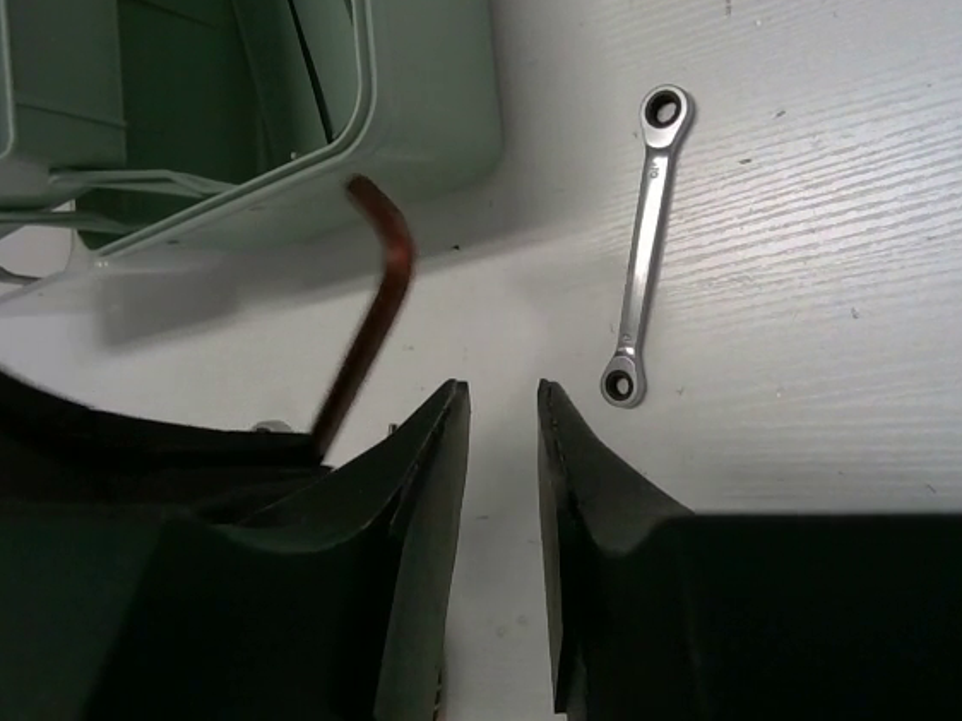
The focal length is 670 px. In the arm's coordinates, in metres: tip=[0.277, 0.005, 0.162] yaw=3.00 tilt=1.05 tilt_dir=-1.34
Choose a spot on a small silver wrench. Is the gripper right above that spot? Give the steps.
Small silver wrench: at (670, 105)
Spot straight below the gripper: (714, 377)
Gap right in the image ≈ -0.017 m
Gap up in the image ≈ 0.117 m
Image right, in the arm's axes = (cos(yaw), sin(yaw)) = (cos(3.00), sin(3.00)) = (-0.990, 0.141)
Image up, in the arm's axes = (-sin(yaw), cos(yaw)) = (-0.141, -0.990)
Move = gap right × image right + gap up × image up = -0.017 × (-0.990, 0.141) + 0.117 × (-0.141, -0.990) = (0.000, -0.118) m
New position = tip + move = (0.277, 0.005) + (0.000, -0.118) = (0.277, -0.113) m
Length of the move = √(0.000² + (-0.118)²) = 0.118 m
Lined up (within 0.02 m)? 0.118 ≥ 0.02, so no
